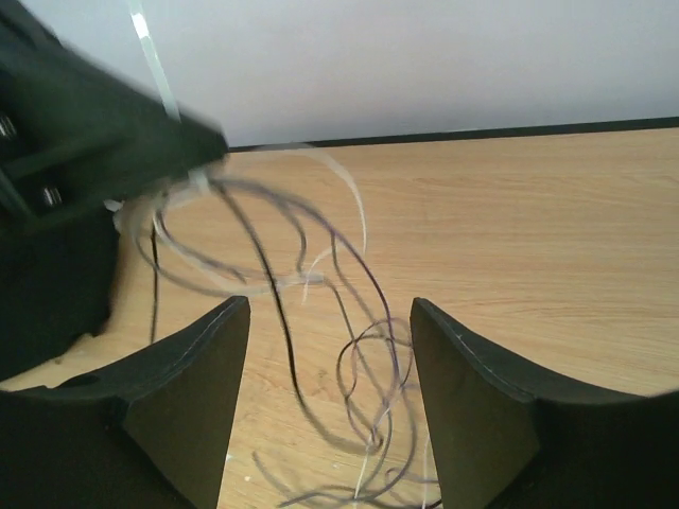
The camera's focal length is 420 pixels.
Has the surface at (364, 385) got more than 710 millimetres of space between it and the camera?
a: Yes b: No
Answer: b: No
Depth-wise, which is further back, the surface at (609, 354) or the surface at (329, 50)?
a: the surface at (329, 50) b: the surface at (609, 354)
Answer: a: the surface at (329, 50)
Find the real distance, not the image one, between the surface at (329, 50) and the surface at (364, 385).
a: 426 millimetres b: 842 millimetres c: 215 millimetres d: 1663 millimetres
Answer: a: 426 millimetres
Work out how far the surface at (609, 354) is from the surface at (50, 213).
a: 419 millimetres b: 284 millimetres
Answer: a: 419 millimetres
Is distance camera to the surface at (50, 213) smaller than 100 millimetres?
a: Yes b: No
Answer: b: No
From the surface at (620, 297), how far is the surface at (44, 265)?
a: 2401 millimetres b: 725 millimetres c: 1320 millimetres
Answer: b: 725 millimetres
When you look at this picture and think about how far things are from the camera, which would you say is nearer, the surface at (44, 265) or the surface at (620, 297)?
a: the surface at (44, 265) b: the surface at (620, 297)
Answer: b: the surface at (620, 297)
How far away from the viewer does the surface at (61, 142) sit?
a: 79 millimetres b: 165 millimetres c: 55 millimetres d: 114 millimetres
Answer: b: 165 millimetres
